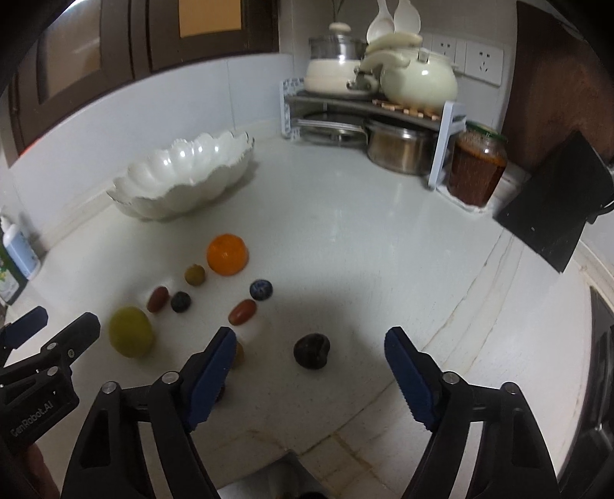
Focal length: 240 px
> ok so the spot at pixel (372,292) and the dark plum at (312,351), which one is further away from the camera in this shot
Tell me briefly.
The spot at pixel (372,292), by depth.
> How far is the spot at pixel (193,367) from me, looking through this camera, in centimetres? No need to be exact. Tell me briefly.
8 cm.
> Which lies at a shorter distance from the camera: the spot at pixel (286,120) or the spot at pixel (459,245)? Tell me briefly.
The spot at pixel (459,245).
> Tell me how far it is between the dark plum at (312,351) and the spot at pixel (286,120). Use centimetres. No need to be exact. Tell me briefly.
Best guess: 55 cm.
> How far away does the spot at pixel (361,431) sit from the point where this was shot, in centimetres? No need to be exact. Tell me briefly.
Roughly 14 cm.
